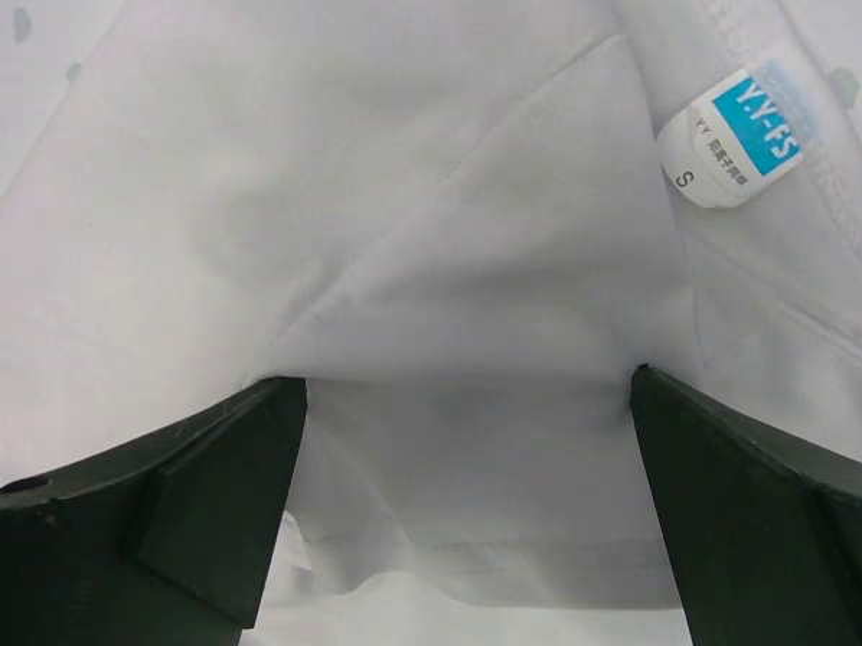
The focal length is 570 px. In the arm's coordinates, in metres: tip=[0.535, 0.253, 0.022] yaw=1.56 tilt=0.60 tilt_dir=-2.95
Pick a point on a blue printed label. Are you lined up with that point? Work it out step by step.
Blue printed label: at (744, 105)
Spot straight below the gripper: (467, 377)
Error right in the picture ≈ 0.062 m
Error up in the picture ≈ 0.067 m
Picture right, in the arm's axes = (cos(yaw), sin(yaw)) = (cos(1.56), sin(1.56)) = (0.011, 1.000)
Picture up, in the arm's axes = (-sin(yaw), cos(yaw)) = (-1.000, 0.011)
Move = error right × picture right + error up × picture up = 0.062 × (0.011, 1.000) + 0.067 × (-1.000, 0.011) = (-0.066, 0.063) m
Target = tip + move = (0.535, 0.253) + (-0.066, 0.063) = (0.469, 0.316) m
Length of the move = √((-0.066)² + 0.063²) = 0.091 m
Lined up (within 0.02 m)? 0.091 ≥ 0.02, so no
